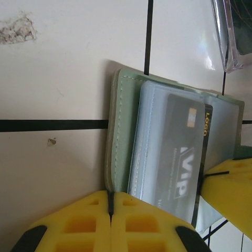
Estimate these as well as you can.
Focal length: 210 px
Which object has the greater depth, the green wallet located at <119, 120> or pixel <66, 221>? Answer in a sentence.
The green wallet located at <119, 120> is further away.
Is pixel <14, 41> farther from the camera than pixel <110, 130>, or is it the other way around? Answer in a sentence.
I'd go with pixel <110, 130>.
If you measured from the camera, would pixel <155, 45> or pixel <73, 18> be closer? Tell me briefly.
Going with pixel <73, 18>.
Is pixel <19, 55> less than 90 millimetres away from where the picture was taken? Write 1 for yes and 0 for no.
1
